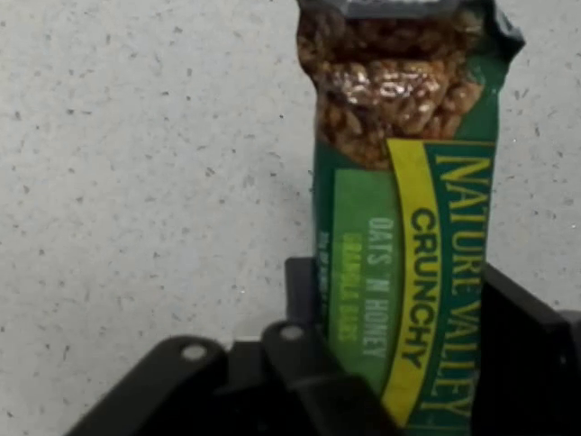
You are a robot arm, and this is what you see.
What is the distance between the camera and the green packet seen at 401,226?
(A) 6.6 cm
(B) 13.6 cm
(C) 28.2 cm
(D) 58.4 cm
B
What's the depth to the surface at 517,128?
(A) 24.8 cm
(B) 2.6 cm
(C) 5.4 cm
(D) 11.6 cm
A
Checking: how far is the surface at 97,315 from my camera right now?
(A) 46.0 cm
(B) 25.4 cm
B
Given 50 cm, is the surface at 557,239 nearer the camera than that?
(A) No
(B) Yes
B
depth from camera for the surface at 114,41
(A) 24.4 cm
(B) 42.6 cm
(C) 74.4 cm
A
quick q: the surface at 421,400 farther from cam than the surface at 128,401?
(A) No
(B) Yes
B
